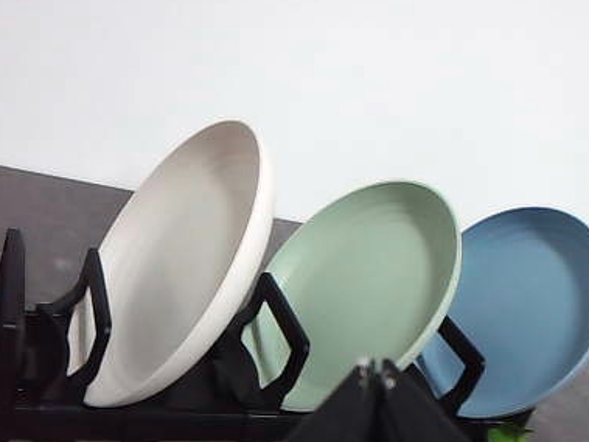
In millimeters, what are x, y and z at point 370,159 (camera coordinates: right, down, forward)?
(98, -80, 912)

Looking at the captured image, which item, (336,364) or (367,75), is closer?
(336,364)

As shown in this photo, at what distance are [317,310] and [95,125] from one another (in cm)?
36.0

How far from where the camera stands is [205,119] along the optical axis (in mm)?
818

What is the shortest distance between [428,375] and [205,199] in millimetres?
240

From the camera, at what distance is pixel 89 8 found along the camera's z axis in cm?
72.8

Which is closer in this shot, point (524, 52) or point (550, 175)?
point (524, 52)

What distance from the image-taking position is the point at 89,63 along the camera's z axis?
29.64 inches

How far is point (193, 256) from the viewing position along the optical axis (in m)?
0.500

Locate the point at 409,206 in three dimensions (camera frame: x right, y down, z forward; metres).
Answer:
(0.091, -0.012, 0.554)

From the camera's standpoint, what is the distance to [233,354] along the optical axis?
0.539m

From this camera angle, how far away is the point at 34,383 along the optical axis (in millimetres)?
448

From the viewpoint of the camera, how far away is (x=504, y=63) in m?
0.897

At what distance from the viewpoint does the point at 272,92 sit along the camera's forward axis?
82.8 centimetres

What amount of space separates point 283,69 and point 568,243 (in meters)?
0.388

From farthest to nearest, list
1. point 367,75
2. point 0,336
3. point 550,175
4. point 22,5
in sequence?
point 550,175, point 367,75, point 22,5, point 0,336

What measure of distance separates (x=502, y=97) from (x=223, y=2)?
390 millimetres
